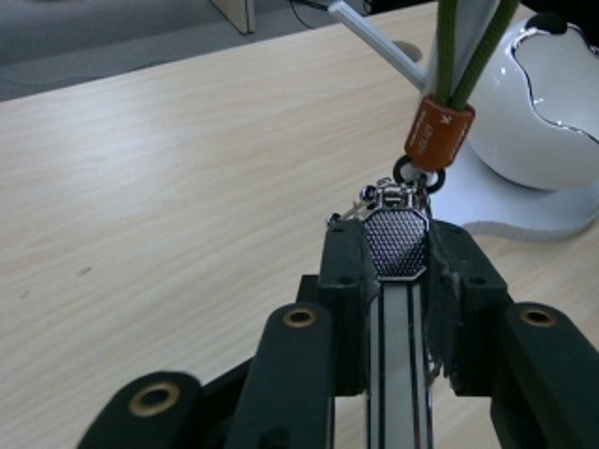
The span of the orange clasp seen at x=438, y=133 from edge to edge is 23 mm.
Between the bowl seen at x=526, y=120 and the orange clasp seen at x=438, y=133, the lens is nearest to the orange clasp.
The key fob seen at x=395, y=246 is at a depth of 108 mm.
